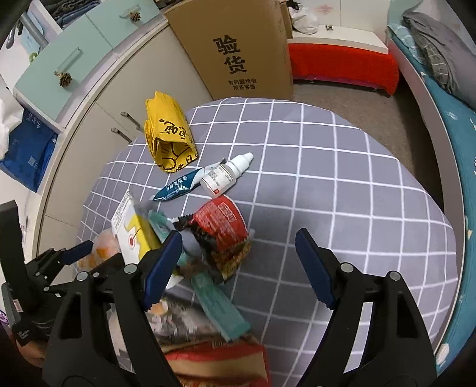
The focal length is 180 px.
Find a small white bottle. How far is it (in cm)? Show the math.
Pixel: (228, 174)
Endpoints: (206, 190), (252, 154)
Span in the image = √((252 − 206)² + (190 − 154)²) = 58 px
Physical span ≈ 6.0 cm
Depth = focal length × physical span / span in the image = 180 × 6.0 / 58 = 18.6 cm
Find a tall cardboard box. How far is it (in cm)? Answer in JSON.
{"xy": [238, 51], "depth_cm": 67.0}
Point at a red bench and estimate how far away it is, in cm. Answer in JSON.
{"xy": [342, 65], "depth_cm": 84.2}
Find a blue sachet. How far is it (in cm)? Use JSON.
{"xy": [178, 186], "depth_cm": 19.7}
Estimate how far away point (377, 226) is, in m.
0.130
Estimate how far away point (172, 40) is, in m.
0.622
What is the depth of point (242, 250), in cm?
14.0
